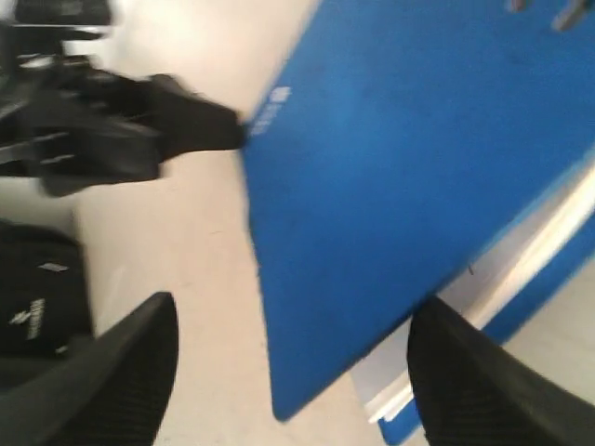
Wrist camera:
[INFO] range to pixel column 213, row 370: 312 millimetres
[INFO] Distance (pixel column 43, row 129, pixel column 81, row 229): 675 millimetres
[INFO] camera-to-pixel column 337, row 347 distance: 126 millimetres
